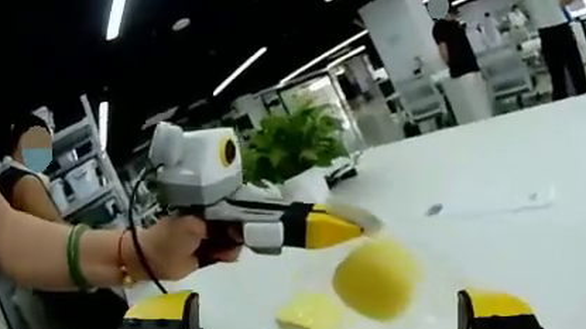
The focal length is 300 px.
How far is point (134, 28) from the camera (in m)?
2.570
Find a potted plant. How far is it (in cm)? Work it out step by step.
Position in the image: (290, 151)
Edges: (280, 183), (313, 105)
Apparent size = √((313 − 280)² + (183 − 105)²) = 85 px
True size ≈ 26.1 cm
Distance from the camera = focal length × true size ÷ apparent size = 300 × 26.1 ÷ 85 = 92.1 cm
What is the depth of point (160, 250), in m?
0.231
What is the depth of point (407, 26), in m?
4.984
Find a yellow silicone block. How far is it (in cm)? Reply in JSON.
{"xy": [308, 318], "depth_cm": 37.8}
